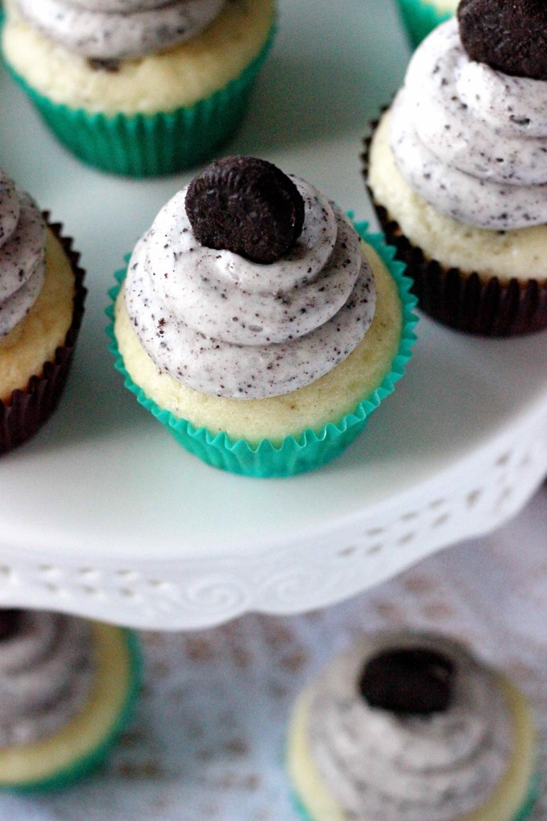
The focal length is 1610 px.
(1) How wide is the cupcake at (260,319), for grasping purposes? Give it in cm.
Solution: Around 7.0 centimetres, I'd say.
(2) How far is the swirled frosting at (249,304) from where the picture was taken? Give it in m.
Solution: The swirled frosting at (249,304) sits about 0.351 metres away.
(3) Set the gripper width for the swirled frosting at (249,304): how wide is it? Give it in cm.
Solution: I'd say 5.5 centimetres.
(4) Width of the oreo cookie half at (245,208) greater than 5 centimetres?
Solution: no
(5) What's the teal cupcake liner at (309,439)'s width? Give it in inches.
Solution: roughly 2.6 inches
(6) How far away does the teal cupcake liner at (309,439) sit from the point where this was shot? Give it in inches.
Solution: 14.8 inches or so.
